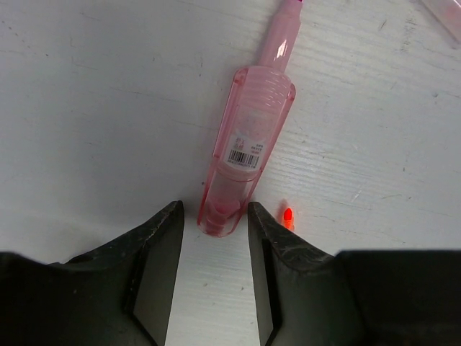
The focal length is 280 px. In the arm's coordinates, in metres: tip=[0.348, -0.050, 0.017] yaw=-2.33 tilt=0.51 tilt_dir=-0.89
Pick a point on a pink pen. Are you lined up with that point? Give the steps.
Pink pen: at (263, 93)
Spot straight below the gripper: (214, 207)
Error right in the picture ≈ 0.021 m
Error up in the picture ≈ 0.060 m
Picture right, in the arm's axes = (cos(yaw), sin(yaw)) = (cos(-2.33), sin(-2.33)) = (-0.688, -0.725)
Picture up, in the arm's axes = (-sin(yaw), cos(yaw)) = (0.725, -0.688)
Move = error right × picture right + error up × picture up = 0.021 × (-0.688, -0.725) + 0.060 × (0.725, -0.688) = (0.029, -0.057) m
Goal = tip + move = (0.348, -0.050) + (0.029, -0.057) = (0.377, -0.107) m
Length of the move = √(0.029² + (-0.057)²) = 0.064 m
Lined up (within 0.02 m)? 0.064 ≥ 0.02, so no
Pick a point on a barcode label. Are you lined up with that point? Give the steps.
Barcode label: at (238, 158)
Spot straight below the gripper: (214, 207)
Error right in the picture ≈ 0.011 m
Error up in the picture ≈ 0.032 m
Picture right, in the arm's axes = (cos(yaw), sin(yaw)) = (cos(-2.33), sin(-2.33)) = (-0.688, -0.725)
Picture up, in the arm's axes = (-sin(yaw), cos(yaw)) = (0.725, -0.688)
Move = error right × picture right + error up × picture up = 0.011 × (-0.688, -0.725) + 0.032 × (0.725, -0.688) = (0.016, -0.030) m
Goal = tip + move = (0.348, -0.050) + (0.016, -0.030) = (0.364, -0.080) m
Length of the move = √(0.016² + (-0.030)²) = 0.034 m
Lined up (within 0.02 m)? 0.034 ≥ 0.02, so no
